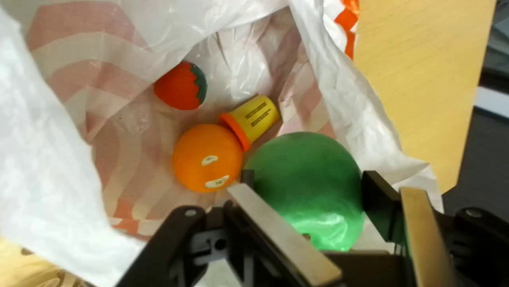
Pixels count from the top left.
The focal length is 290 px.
range to the orange @ (206, 153) (metres): 0.31
true width of the orange @ (206, 153) (metres): 0.08
